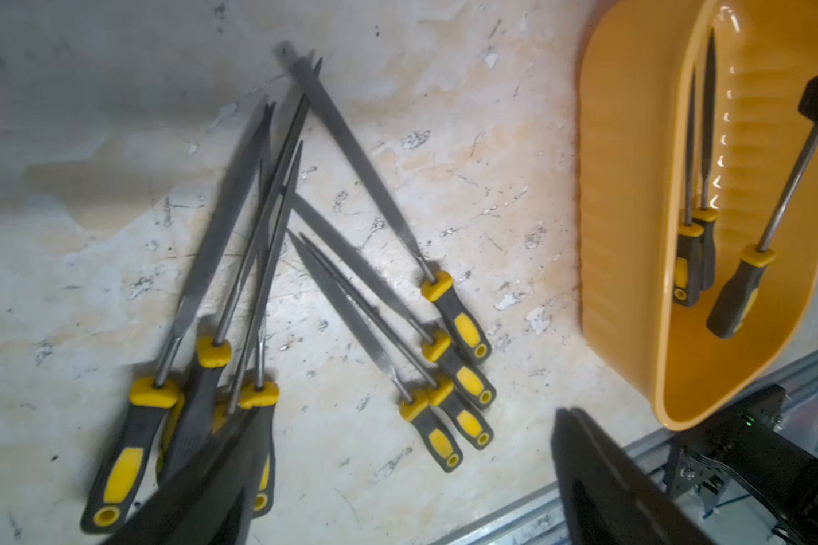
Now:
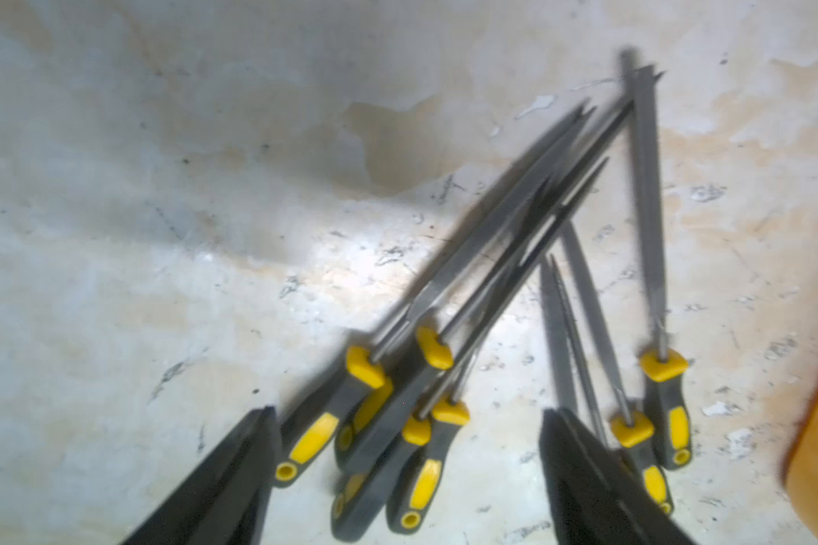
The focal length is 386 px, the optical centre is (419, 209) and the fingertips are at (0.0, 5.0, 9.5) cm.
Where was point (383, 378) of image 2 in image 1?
[176, 395]
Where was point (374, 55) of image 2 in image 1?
[30, 118]
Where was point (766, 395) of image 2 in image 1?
[542, 276]
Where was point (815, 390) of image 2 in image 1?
[577, 258]
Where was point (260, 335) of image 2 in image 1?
[32, 406]
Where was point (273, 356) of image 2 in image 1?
[57, 420]
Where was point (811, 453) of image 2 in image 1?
[586, 306]
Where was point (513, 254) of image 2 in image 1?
[259, 245]
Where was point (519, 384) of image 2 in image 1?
[326, 348]
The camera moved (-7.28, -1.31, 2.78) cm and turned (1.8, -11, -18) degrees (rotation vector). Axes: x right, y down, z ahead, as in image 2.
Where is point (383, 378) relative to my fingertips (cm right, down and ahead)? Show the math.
Same point in image 1: (176, 395)
Lens distortion: small
Without the rotation = (176, 395) rotated by (-1.8, 11, 18) degrees = (225, 324)
Disparity in x = 225 − 383 = -158 px
Pixels from centre = 225 − 419 = -194 px
Depth = (focal length × move right − pixels from centre × move ahead) ÷ disparity = (386 × (-7.28) − (-194) × 2.78) ÷ (-158) = (-2810.08 − (-539.32)) ÷ (-158) = -2270.76 ÷ (-158) = 14.4 cm
Right of the camera ≈ -1.3 cm
Down from the camera ≈ 5.9 cm
From the fingertips = (right, down, depth) − fingertips = (-1.3, 5.9, 14.4) − (0.0, 5.0, 9.5) = (-1.3, 0.9, 4.9) cm
If I closed now, would that point be between the fingertips? no
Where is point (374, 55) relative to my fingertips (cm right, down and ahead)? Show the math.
Same point in image 1: (30, 118)
Lens distortion: small
Without the rotation = (30, 118) rotated by (-1.8, 11, 18) degrees = (194, 55)
Disparity in x = 194 − 374 = -180 px
Pixels from centre = 194 − 419 = -225 px
Depth = (focal length × move right − pixels from centre × move ahead) ÷ disparity = (386 × (-7.28) − (-225) × 2.78) ÷ (-180) = (-2810.08 − (-625.5)) ÷ (-180) = -2184.58 ÷ (-180) = 12.1 cm
Right of the camera ≈ -1.4 cm
Down from the camera ≈ -4.5 cm
From the fingertips = (right, down, depth) − fingertips = (-1.4, -4.5, 12.1) − (0.0, 5.0, 9.5) = (-1.4, -9.5, 2.6) cm
If I closed now, would that point be between the fingertips? no
